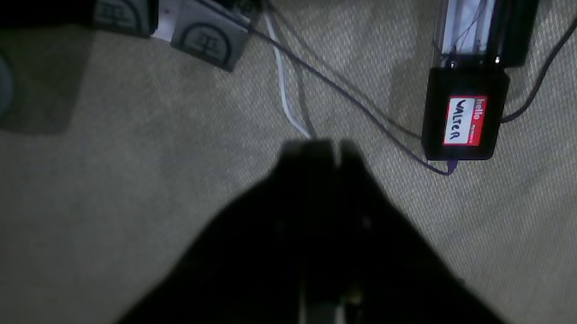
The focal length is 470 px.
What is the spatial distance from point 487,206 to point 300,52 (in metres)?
0.44

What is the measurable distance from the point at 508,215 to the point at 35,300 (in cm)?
99.5

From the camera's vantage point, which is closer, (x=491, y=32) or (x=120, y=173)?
(x=491, y=32)

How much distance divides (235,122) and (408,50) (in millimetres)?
290

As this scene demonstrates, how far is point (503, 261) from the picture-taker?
2.909 ft

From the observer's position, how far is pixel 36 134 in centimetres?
80.8

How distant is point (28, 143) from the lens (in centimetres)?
81.7

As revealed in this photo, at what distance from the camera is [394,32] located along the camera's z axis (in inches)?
26.31

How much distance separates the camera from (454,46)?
0.59 metres

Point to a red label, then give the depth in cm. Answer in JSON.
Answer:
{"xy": [466, 113], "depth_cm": 63.1}

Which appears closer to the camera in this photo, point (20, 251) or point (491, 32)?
point (491, 32)

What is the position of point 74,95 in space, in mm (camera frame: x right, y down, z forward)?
(-337, -104, 765)

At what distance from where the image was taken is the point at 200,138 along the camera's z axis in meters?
0.78

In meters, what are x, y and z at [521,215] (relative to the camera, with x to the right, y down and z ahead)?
(0.432, 0.098, 0.831)

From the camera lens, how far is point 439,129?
651 mm

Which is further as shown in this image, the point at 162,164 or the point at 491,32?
the point at 162,164

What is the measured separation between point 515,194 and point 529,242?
0.12 m

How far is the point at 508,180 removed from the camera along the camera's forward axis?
2.621 feet
